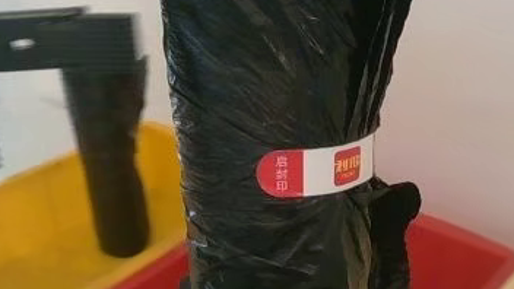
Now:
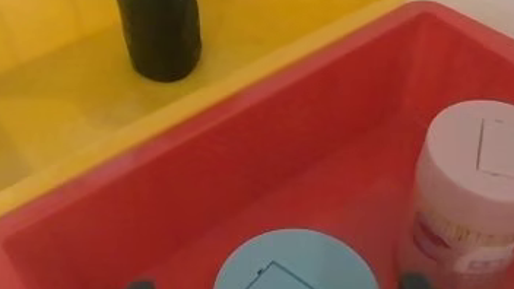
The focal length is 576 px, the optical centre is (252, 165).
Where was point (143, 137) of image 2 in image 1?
[132, 273]
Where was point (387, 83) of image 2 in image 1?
hidden
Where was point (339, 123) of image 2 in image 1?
hidden
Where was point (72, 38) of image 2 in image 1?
[50, 236]
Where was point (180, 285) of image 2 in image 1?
out of view
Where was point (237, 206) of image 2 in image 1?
out of view
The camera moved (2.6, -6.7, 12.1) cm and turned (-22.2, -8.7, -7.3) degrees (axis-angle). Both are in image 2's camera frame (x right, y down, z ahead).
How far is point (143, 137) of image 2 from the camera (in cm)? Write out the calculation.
Same point in image 1: (132, 273)
Lens distortion: small
With the camera's turn undone = (132, 273) rotated by (22.2, 8.7, 7.3) degrees = (223, 37)
Disparity in y = 37 − 137 = -100 px
Pixels from centre = 37 − 165 = -128 px
Depth = (focal length × move down − pixels from centre × move ahead) ÷ disparity = (576 × (-6.7) − (-128) × 12.1) ÷ (-100) = (-3859.2 − (-1548.8)) ÷ (-100) = -2310.4 ÷ (-100) = 23.1 cm
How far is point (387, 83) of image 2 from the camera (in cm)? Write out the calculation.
Same point in image 1: hidden, so can't triangulate
Estimated depth ≈ 30.0 cm
